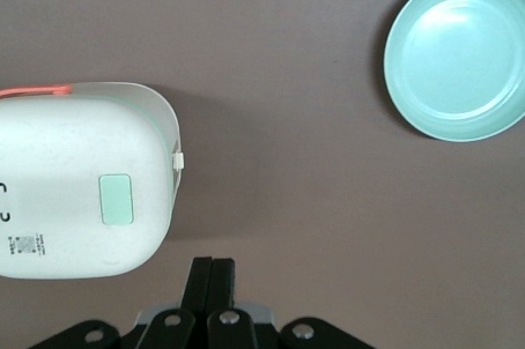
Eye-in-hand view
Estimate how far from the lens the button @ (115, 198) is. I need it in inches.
14.3 inches.
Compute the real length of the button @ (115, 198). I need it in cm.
4.4 centimeters.
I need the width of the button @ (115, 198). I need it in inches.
1.0 inches.
